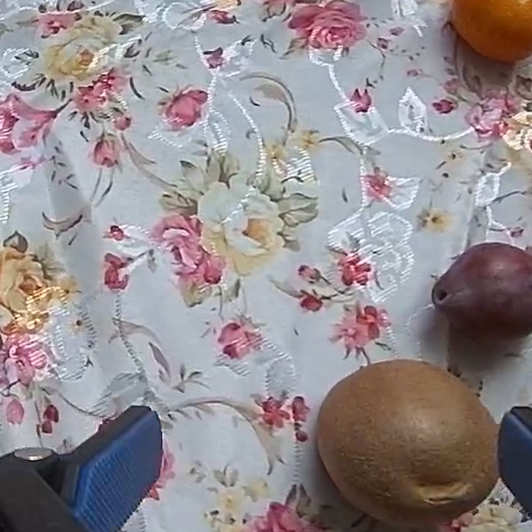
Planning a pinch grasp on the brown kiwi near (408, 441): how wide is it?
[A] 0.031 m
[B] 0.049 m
B
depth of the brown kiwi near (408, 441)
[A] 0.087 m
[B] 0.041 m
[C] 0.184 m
C
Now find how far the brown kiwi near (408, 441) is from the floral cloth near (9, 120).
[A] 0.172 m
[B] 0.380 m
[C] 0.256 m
A
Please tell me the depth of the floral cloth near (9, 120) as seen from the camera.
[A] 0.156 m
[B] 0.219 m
B
